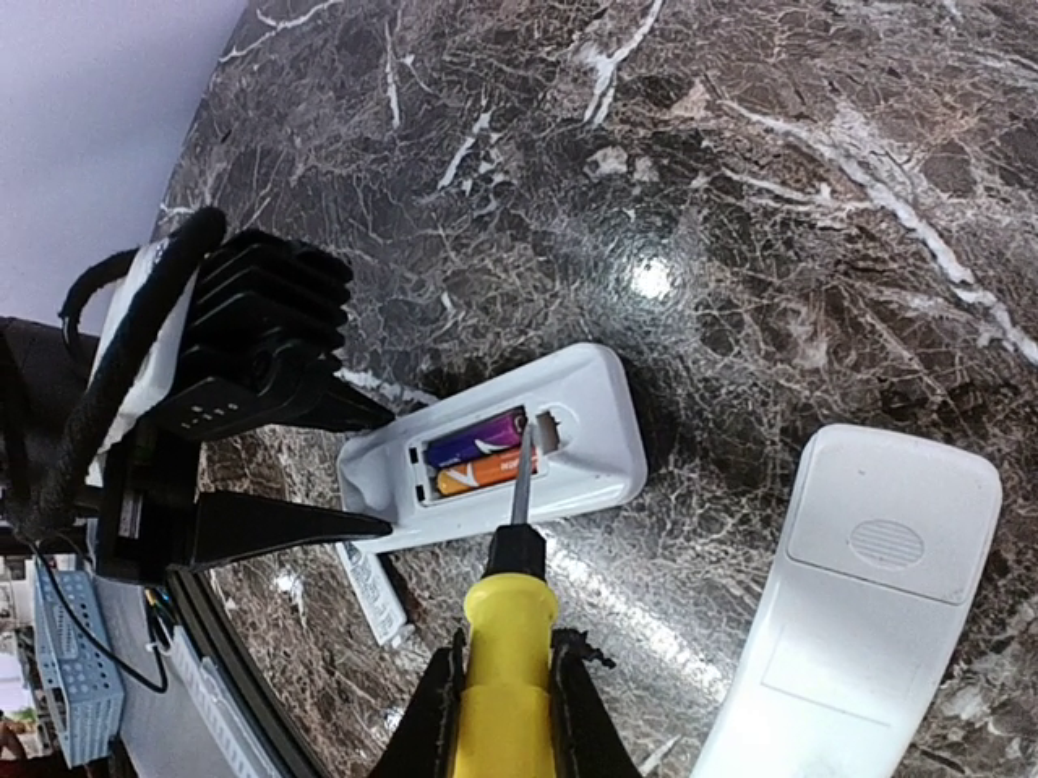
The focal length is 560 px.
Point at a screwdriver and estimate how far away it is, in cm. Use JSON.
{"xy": [510, 608], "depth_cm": 9.8}
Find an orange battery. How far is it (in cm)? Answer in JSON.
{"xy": [498, 469], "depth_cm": 17.3}
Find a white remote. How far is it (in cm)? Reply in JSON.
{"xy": [892, 517], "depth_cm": 10.5}
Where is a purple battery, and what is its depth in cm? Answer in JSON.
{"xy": [498, 433], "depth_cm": 17.3}
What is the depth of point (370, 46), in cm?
27.3
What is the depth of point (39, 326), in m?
0.133
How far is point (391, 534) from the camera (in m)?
0.201
